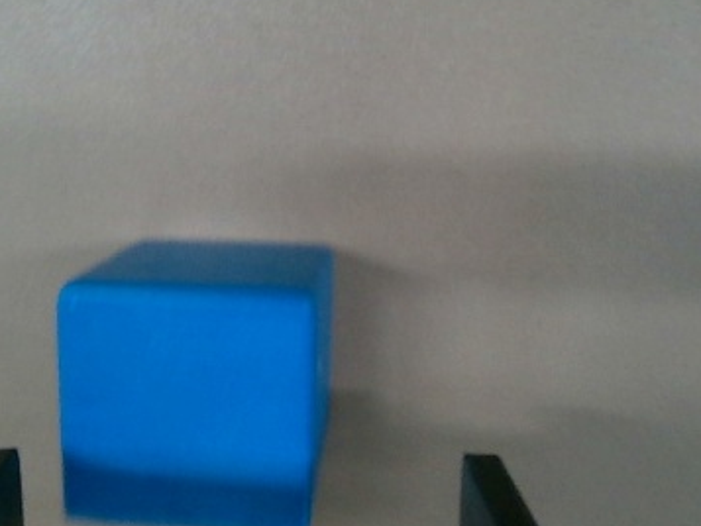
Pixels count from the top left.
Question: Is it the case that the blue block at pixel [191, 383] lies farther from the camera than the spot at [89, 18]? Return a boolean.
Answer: False

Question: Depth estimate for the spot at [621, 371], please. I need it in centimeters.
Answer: 18.7 cm.

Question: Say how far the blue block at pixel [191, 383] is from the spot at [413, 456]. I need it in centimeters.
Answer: 7.4 cm.

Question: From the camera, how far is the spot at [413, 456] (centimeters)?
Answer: 19.4 cm.

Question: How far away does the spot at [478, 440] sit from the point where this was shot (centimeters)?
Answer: 19.2 cm.

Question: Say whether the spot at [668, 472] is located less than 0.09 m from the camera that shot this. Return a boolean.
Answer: False

